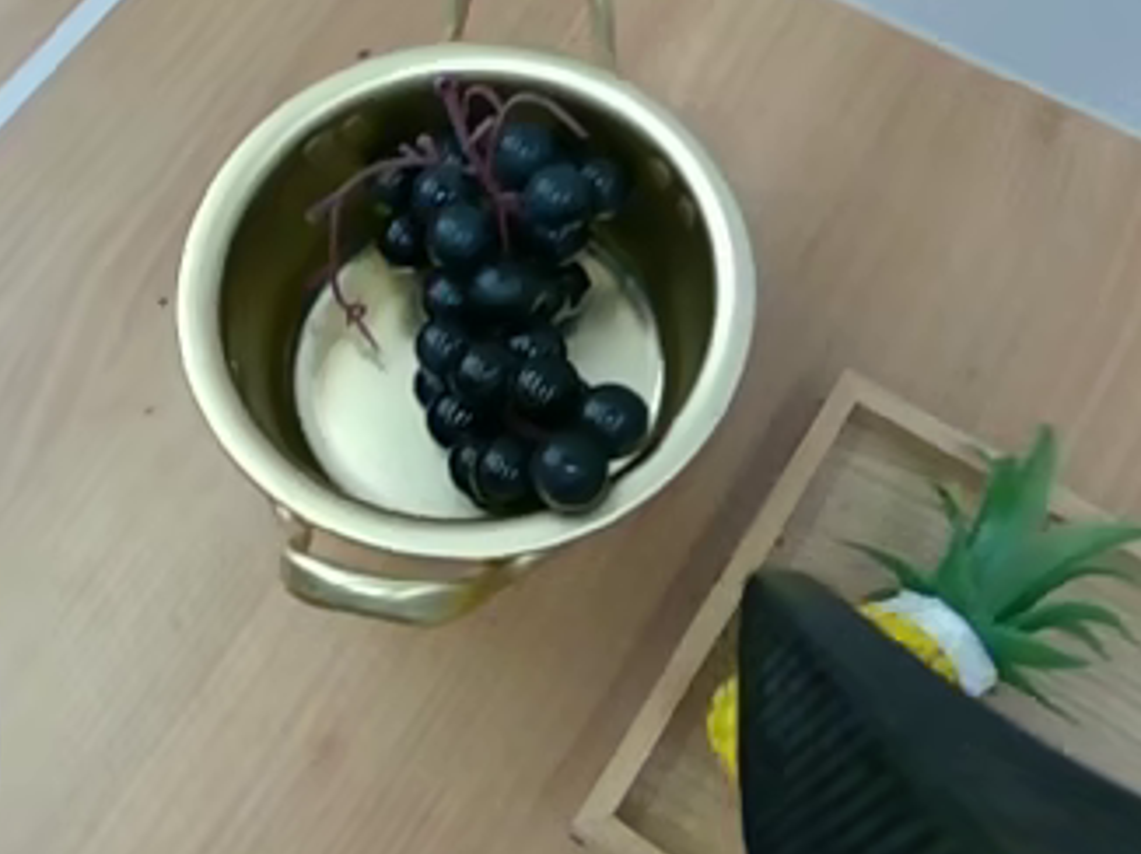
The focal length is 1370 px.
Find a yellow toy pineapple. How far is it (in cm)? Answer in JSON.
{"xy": [974, 614], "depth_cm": 35.3}
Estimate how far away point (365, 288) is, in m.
0.462
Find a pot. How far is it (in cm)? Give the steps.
Pixel: (274, 309)
Edges: (217, 437), (699, 146)
Apparent size = sqrt((699 - 217)^2 + (437 - 146)^2) = 563 px
Physical size ≈ 16.4 cm
Distance from the camera = focal length * physical size / apparent size = 1370 * 16.4 / 563 = 39.9 cm
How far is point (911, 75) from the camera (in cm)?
50.4
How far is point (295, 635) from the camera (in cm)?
41.6
